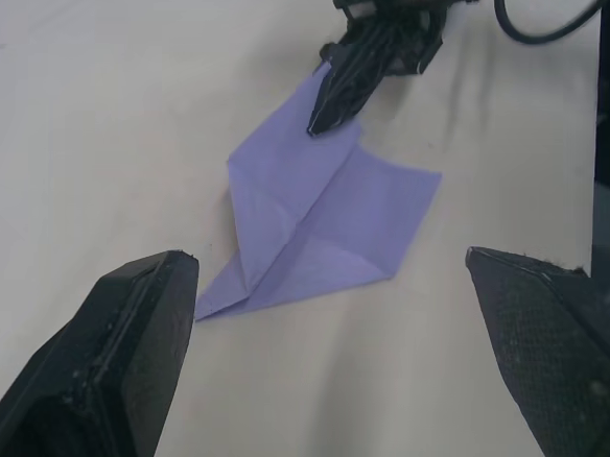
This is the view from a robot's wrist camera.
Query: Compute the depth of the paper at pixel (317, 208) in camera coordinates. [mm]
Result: 223 mm.
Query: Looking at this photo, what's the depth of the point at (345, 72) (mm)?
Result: 225 mm.
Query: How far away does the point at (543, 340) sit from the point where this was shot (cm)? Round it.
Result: 7 cm.
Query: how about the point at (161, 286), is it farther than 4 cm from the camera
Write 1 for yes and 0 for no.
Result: 1
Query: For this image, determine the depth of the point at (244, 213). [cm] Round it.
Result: 21 cm.
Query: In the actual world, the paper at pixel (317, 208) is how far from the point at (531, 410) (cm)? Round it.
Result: 16 cm.
